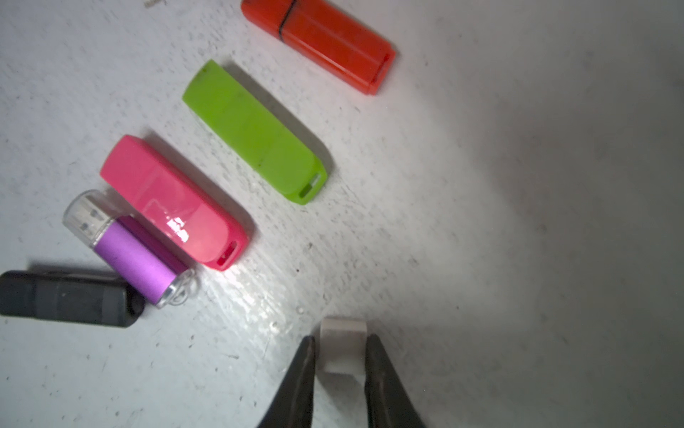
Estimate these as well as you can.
Can you tell how far pixel (359, 105) is from the camera?
A: 172mm
B: 326mm
C: 48mm
D: 91mm
Answer: D
Depth to pixel (423, 268), please.
A: 25mm
B: 48mm
C: 95mm
D: 13mm
Answer: C
Estimate how far from the lens pixel (291, 378) is.
A: 72mm
B: 257mm
C: 487mm
D: 136mm
Answer: A
What is the depth value of pixel (409, 134)?
A: 192mm
B: 91mm
Answer: B
Depth estimate for pixel (215, 324), please.
A: 385mm
B: 155mm
C: 244mm
D: 98mm
Answer: D
Work out how far pixel (291, 378) is from pixel (492, 41).
A: 450mm
B: 128mm
C: 240mm
D: 68mm
Answer: B
Pixel (359, 105) and pixel (215, 324): distance?
A: 99mm
B: 67mm
Answer: A
More than 190mm between the camera and pixel (492, 41)?
A: No
B: Yes
Answer: A
